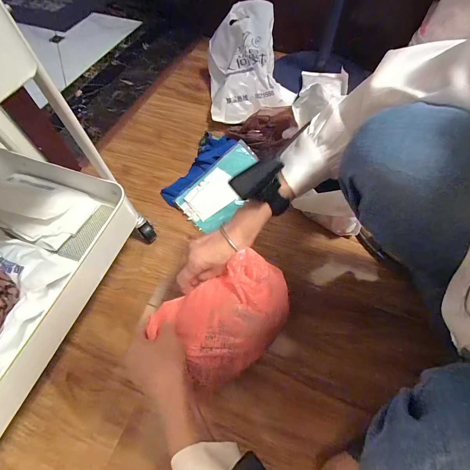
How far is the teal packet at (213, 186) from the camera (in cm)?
65.1
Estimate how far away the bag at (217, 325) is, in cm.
35.4
